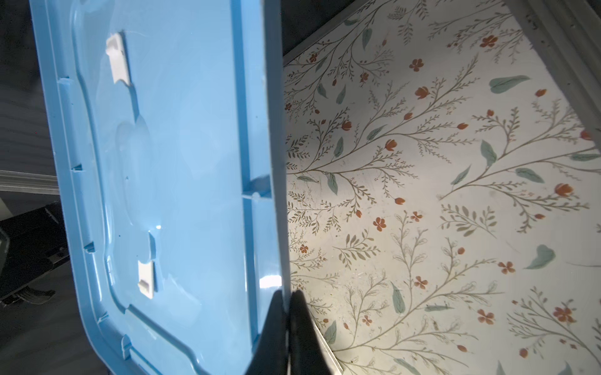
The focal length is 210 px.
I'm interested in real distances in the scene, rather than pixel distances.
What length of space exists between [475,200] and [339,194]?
0.16 m

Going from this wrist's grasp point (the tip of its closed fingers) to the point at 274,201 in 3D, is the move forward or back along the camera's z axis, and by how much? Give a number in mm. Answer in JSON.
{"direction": "back", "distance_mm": 19}

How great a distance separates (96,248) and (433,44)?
0.45 m

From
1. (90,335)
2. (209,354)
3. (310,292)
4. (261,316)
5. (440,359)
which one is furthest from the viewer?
(310,292)

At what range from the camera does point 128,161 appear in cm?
14.5

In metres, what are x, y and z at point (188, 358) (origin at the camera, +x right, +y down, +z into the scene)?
(-0.065, 0.106, 0.136)

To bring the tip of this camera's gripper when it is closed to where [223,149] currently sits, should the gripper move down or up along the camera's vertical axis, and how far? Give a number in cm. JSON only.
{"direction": "up", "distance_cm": 6.5}

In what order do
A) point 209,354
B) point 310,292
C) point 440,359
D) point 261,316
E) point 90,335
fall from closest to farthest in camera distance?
point 261,316, point 209,354, point 90,335, point 440,359, point 310,292

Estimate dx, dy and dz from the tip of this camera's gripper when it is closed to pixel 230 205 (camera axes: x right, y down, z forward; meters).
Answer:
(-0.027, -0.040, 0.005)

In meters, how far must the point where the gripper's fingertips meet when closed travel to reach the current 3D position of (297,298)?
0.01

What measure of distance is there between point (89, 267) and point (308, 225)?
267 millimetres

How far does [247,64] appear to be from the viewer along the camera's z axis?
0.08 meters

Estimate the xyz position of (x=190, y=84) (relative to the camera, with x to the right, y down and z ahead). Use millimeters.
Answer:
(-47, -44, 101)

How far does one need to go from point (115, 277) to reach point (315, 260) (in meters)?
0.25

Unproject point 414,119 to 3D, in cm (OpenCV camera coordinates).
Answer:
(17.0, -8.0, 28.5)

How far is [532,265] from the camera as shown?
21.3 centimetres

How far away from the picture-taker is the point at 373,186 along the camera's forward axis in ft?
1.00

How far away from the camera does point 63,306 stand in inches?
25.80

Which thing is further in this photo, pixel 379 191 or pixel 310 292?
pixel 310 292

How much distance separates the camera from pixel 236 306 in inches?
4.33

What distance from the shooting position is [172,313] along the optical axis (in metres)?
0.14

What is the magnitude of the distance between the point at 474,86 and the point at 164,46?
0.33 m

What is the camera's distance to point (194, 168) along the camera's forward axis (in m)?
0.11

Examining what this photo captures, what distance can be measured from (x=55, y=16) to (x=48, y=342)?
2.920 feet

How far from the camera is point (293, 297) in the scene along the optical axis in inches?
3.32

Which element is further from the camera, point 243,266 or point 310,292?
point 310,292

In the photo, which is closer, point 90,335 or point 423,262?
point 90,335
